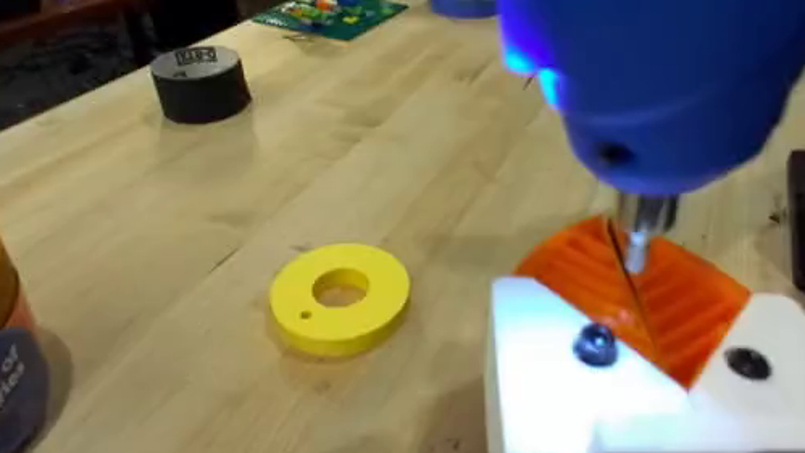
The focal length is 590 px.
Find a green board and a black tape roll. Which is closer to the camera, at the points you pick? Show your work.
Green board: pixel (349, 15), depth: about 85.5 cm
Black tape roll: pixel (199, 71), depth: about 59.5 cm
Depths: 59.5 < 85.5
Answer: black tape roll
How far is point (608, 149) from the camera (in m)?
0.092
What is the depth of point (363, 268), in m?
0.401
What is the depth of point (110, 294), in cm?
39.7
